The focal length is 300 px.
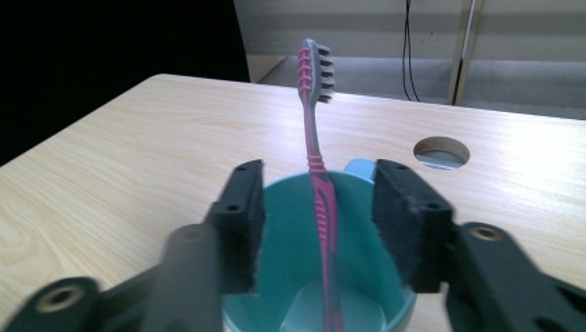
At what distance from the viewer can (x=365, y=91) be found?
1585 millimetres

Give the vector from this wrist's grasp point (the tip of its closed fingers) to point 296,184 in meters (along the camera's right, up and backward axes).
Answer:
(-0.007, -0.003, -0.046)

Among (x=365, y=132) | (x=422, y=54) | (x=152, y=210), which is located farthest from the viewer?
(x=422, y=54)

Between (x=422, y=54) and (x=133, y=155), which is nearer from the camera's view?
(x=133, y=155)

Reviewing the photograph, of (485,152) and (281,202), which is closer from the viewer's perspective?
(281,202)

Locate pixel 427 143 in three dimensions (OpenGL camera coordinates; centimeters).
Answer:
(14.1, 2.3, -31.3)

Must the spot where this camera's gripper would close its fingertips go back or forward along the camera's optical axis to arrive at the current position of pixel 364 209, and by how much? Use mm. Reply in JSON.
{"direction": "forward", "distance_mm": 40}

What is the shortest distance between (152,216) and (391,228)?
0.271 metres

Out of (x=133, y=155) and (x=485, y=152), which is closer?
(x=485, y=152)

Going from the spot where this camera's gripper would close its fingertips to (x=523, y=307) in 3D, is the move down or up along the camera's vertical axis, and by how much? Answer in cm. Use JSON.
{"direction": "down", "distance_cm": 1.6}

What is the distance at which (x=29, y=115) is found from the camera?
108.2cm

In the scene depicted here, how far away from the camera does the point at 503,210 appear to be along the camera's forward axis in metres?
0.232

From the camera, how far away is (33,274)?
0.271 m

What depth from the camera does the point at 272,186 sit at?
0.153 meters

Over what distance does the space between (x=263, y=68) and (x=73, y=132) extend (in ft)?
5.601

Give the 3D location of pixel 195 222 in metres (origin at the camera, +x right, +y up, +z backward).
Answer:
(-0.091, -0.053, -0.282)

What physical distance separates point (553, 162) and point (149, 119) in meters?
0.493

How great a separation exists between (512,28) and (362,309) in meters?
1.340

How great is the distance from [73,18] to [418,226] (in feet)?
4.886

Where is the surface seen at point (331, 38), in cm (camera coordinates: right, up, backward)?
(18.5, 61.2, -144.0)

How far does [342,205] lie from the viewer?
16.3 centimetres

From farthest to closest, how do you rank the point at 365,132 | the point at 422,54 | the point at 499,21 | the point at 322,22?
1. the point at 322,22
2. the point at 422,54
3. the point at 499,21
4. the point at 365,132

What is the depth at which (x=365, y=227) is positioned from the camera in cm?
16.2

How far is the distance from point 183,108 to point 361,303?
393mm

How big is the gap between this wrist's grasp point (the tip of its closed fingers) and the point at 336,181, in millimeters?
44

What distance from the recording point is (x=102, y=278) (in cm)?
25.3

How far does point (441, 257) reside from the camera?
73mm
